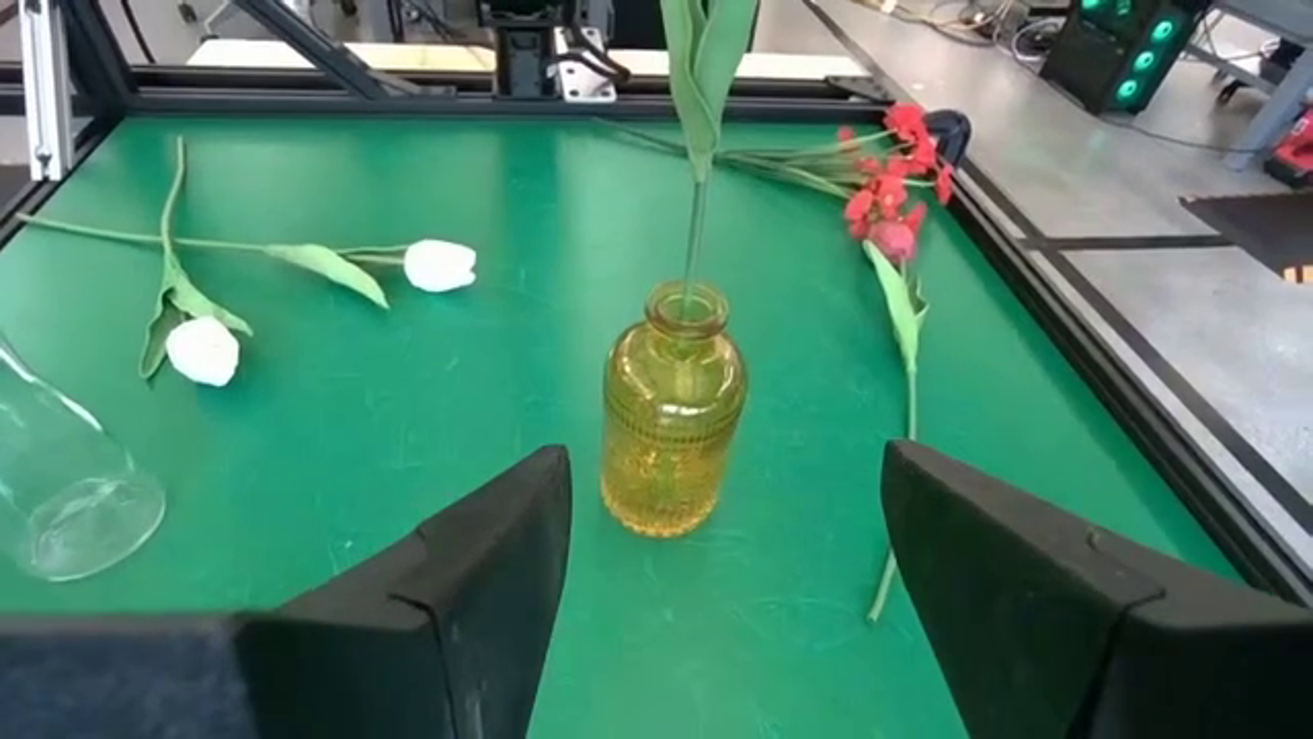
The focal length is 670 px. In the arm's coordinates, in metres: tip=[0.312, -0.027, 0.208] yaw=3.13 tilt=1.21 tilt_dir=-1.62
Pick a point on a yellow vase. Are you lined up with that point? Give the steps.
Yellow vase: pixel (671, 430)
Where the gripper would land if it went straight down: below the picture
Error right in the picture ≈ 0.005 m
Error up in the picture ≈ 0.122 m
Picture right, in the arm's axes = (cos(yaw), sin(yaw)) = (cos(3.13), sin(3.13)) = (-1.000, 0.012)
Picture up, in the arm's axes = (-sin(yaw), cos(yaw)) = (-0.012, -1.000)
Move = error right * picture right + error up * picture up = 0.005 * (-1.000, 0.012) + 0.122 * (-0.012, -1.000) = (-0.006, -0.122) m
New position = tip + move = (0.312, -0.027) + (-0.006, -0.122) = (0.306, -0.149) m
Distance to move = sqrt((-0.006)^2 + (-0.122)^2) = 0.122 m
Lined up (within 0.02 m)? 0.122 >= 0.02, so no
